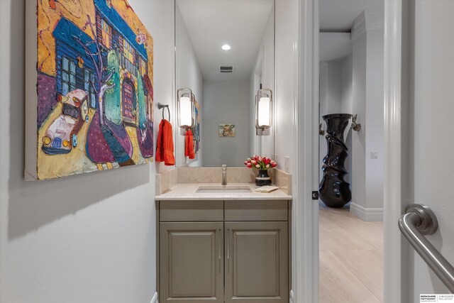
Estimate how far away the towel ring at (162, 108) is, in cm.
180.7
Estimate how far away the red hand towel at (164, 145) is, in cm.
175.6
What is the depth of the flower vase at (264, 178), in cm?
219.9
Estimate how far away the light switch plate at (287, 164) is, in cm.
187.9
